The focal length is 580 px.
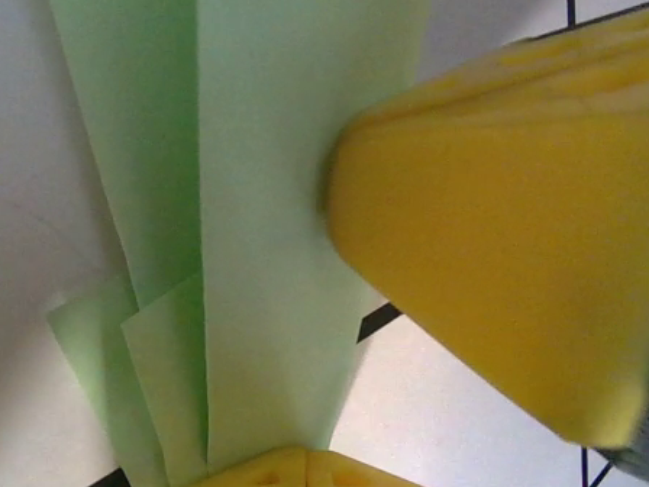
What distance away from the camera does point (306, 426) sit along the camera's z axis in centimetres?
9.2

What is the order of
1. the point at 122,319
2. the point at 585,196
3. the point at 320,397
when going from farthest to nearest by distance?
the point at 320,397
the point at 122,319
the point at 585,196

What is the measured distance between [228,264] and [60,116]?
2.7 cm

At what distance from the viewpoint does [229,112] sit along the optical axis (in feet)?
0.235

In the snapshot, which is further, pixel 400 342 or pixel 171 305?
pixel 400 342

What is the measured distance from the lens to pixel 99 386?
2.71 inches

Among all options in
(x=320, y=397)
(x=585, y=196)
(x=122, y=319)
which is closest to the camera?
(x=585, y=196)

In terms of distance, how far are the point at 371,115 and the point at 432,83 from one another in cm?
1.2

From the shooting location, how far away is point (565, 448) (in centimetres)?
16.8

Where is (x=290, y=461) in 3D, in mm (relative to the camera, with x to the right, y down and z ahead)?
(-5, 32, 82)

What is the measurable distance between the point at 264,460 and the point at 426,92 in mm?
56

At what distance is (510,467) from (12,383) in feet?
0.412

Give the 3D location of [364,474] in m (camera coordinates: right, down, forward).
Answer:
(0.006, 0.033, 0.080)

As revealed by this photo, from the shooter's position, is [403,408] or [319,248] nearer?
[319,248]

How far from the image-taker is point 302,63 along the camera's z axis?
7.8cm

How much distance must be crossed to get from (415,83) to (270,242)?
0.042 m

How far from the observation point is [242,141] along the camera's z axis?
74mm

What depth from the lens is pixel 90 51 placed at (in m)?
0.062

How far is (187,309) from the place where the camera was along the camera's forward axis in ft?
0.241

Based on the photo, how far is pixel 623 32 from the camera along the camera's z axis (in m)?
0.071

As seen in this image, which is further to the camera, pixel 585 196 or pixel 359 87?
pixel 359 87

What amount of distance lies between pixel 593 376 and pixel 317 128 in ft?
0.157

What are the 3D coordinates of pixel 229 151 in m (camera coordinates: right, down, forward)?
(-0.012, -0.012, 0.073)
